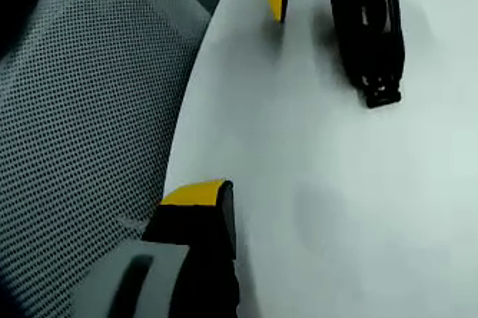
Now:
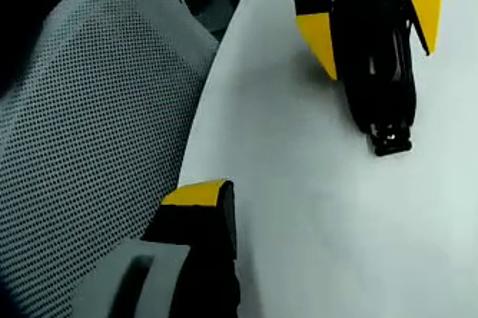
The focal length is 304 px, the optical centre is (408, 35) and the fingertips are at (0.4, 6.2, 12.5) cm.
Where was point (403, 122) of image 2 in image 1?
[393, 75]
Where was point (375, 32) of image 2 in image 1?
out of view
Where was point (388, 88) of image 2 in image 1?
[379, 39]
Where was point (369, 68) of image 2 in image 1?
[362, 18]
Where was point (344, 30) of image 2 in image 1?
out of view
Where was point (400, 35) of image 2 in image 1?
out of view
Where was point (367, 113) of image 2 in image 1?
[358, 64]
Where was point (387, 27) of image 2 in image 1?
out of view
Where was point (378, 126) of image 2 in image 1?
[369, 79]
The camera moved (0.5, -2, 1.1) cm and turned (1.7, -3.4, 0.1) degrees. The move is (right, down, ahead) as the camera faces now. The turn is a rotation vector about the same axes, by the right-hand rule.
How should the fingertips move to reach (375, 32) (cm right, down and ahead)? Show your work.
Match in image 1: out of view, so can't triangulate
Estimated depth ~ 16.8 cm
Right of the camera = (x - centre x) * depth / focal length = (375 - 408) * 16.8 / 304 = -1.8 cm
Down from the camera = (y - centre y) * depth / focal length = (32 - 35) * 16.8 / 304 = -0.2 cm
Offset = (right, down, depth) - fingertips = (-1.8, -0.2, 16.8) - (0.4, 6.2, 12.5) = (-2.2, -6.4, 4.3) cm
Is that point where the fingertips would close? no
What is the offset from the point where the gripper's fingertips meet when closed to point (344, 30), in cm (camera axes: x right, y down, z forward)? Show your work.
Match in image 1: out of view, so can't triangulate
Estimated depth ~ 17.3 cm
Right of the camera = (x - centre x) * depth / focal length = (344 - 408) * 17.3 / 304 = -3.6 cm
Down from the camera = (y - centre y) * depth / focal length = (30 - 35) * 17.3 / 304 = -0.3 cm
Offset = (right, down, depth) - fingertips = (-3.6, -0.3, 17.3) - (0.4, 6.2, 12.5) = (-4.0, -6.5, 4.8) cm
Is that point where the fingertips would close? no
